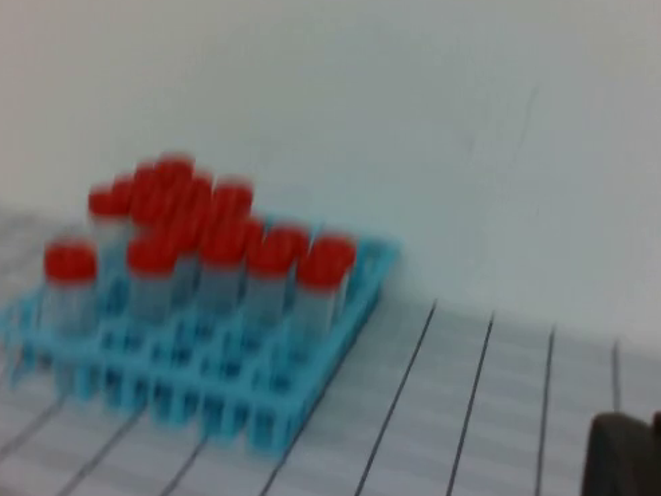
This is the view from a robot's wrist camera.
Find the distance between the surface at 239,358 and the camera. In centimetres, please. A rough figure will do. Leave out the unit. 49
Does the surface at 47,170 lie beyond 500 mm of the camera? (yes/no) Yes.
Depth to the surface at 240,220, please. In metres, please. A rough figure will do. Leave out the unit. 0.55
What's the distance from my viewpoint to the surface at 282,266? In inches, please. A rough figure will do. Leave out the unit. 20
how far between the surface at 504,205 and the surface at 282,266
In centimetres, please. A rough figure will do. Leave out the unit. 24
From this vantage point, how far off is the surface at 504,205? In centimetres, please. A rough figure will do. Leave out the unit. 65
